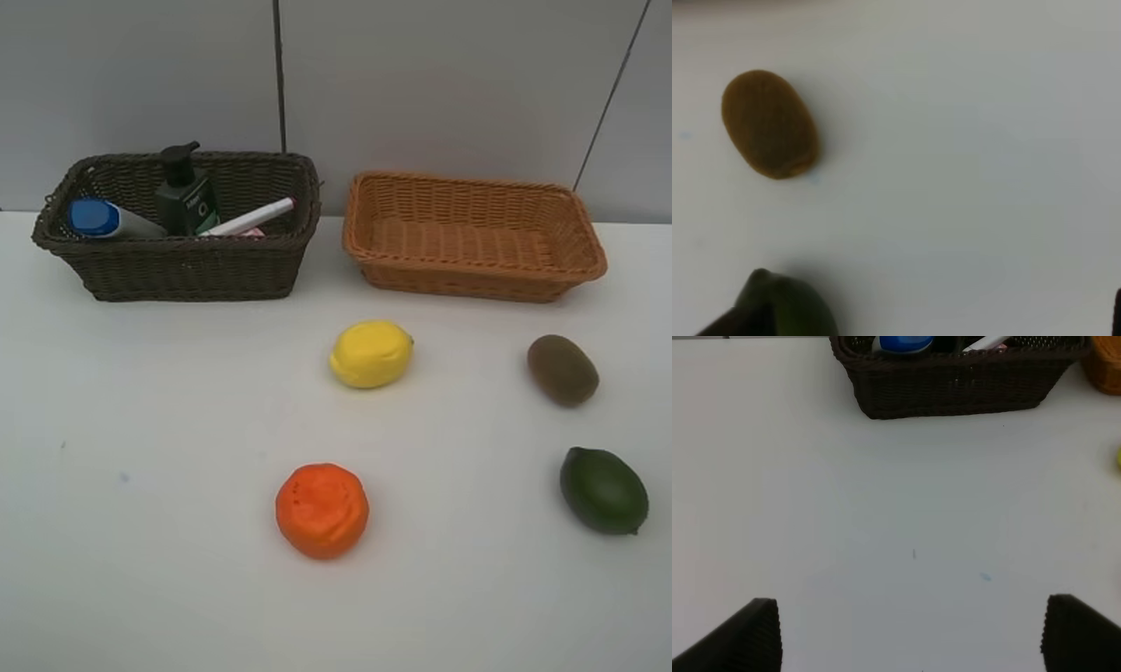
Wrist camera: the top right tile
For alignment with the lime seen at (801, 321), the direction of travel is left.
Along the camera's viewing axis, the lime seen at (801, 321) is 10.9 in out.
To bring the jaws onto the lime seen at (801, 321) vertically in the wrist view, the gripper should travel 3.9 in down.
